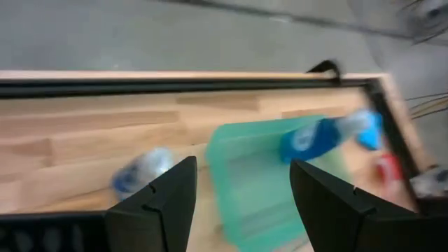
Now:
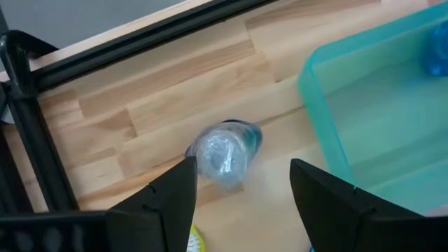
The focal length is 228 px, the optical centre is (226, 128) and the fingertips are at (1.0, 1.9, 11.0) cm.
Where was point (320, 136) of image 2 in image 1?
[218, 191]
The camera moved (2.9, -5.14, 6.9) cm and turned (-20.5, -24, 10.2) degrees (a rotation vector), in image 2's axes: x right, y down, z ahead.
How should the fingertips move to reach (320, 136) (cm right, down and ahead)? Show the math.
Match in image 1: (218, 191)
Lens distortion: small
Corrected for the turn = (218, 191) rotated by (20.5, 24, -10.2) degrees = (322, 100)
Disparity in y = 100 - 136 = -36 px
Pixels from centre = 100 - 128 = -28 px
Depth = (focal length × move down - pixels from centre × move ahead) / disparity = (228 × (-5.14) - (-28) × 6.9) / (-36) = (-1171.92 - (-193.2)) / (-36) = -978.72 / (-36) = 27.2 cm
Right of the camera ≈ 11.4 cm
Down from the camera ≈ 1.1 cm
Offset = (right, down, depth) - fingertips = (11.4, 1.1, 27.2) - (1.0, 1.9, 11.0) = (10.4, -0.8, 16.2) cm
Would the fingertips close on that exact spot? no
